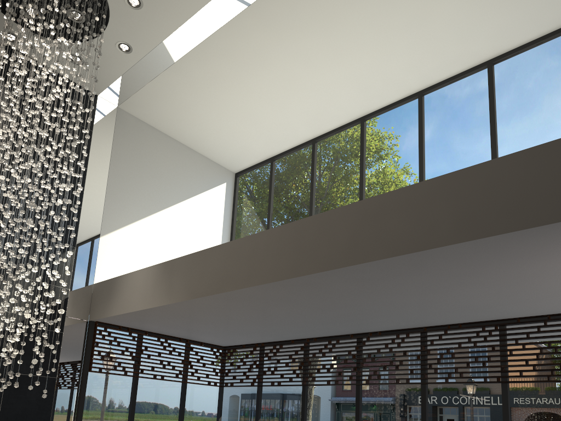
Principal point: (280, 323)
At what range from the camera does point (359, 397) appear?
5.88m

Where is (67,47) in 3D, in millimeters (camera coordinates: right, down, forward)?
(-2570, -3338, 5703)

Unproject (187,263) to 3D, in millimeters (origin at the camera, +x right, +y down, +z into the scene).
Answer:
(-967, -627, 4889)

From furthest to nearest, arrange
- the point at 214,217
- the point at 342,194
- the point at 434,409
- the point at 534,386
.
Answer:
the point at 214,217, the point at 342,194, the point at 434,409, the point at 534,386

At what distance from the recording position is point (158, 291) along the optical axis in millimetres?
5154

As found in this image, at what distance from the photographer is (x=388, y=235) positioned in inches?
131

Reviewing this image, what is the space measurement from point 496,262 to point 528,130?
9.15 feet

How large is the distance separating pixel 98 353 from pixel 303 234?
3554 millimetres

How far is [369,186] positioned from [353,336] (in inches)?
81.3

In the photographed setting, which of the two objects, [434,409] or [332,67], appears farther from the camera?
[332,67]

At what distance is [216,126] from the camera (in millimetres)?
7094

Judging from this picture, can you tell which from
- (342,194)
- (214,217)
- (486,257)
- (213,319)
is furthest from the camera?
(214,217)

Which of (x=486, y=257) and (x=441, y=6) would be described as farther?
(x=441, y=6)

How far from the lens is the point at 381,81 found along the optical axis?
601 centimetres

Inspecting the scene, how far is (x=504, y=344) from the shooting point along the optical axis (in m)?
4.81

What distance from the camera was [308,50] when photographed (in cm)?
556

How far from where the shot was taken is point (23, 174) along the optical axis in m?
5.69

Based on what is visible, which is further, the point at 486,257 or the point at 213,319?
the point at 213,319

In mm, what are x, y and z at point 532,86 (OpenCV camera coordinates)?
(2766, -2610, 5190)

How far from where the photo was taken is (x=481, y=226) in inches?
113

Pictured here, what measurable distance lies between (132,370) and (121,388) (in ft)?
0.94

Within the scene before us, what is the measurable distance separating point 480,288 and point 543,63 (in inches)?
123

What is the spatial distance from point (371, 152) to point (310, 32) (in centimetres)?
176
